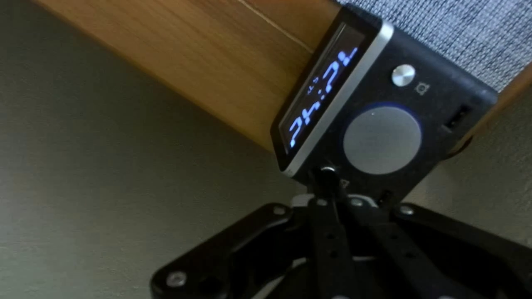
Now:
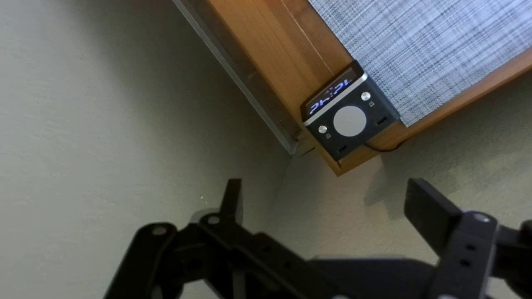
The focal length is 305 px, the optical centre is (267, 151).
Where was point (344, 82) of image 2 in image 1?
[339, 59]
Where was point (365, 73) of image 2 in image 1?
[383, 23]
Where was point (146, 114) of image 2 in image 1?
[54, 207]
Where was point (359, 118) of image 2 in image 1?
[403, 130]
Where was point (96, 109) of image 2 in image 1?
out of view
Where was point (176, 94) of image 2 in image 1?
[106, 152]
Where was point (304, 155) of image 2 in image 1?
hidden
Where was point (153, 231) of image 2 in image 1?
on the gripper
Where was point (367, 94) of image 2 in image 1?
[407, 70]
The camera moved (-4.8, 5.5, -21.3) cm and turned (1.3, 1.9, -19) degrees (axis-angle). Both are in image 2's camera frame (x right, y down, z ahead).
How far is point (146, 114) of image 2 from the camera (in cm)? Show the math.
Same point in image 1: (54, 207)
Lens distortion: small
With the camera's turn undone = (54, 207) rotated by (-1.3, -1.9, 19) degrees = (30, 139)
Disparity in x = 30 - 146 = -116 px
Pixels from centre = 30 - 267 = -237 px
Depth = (focal length * move right - pixels from centre * move ahead) / disparity = (305 * (-4.8) - (-237) * (-21.3)) / (-116) = (-1464 - 5048.1) / (-116) = -6512.1 / (-116) = 56.1 cm
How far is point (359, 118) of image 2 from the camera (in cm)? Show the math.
Same point in image 1: (403, 130)
Lens distortion: small
With the camera's turn undone = (403, 130) rotated by (-1.3, -1.9, 19) degrees = (390, 180)
Disparity in y = 180 - 118 = 62 px
Pixels from centre = 180 - 151 = 29 px
Depth = (focal length * move down - pixels from centre * move ahead) / disparity = (305 * 5.5 - 29 * (-21.3)) / 62 = (1677.5 - (-617.7)) / 62 = 2295.2 / 62 = 37.0 cm
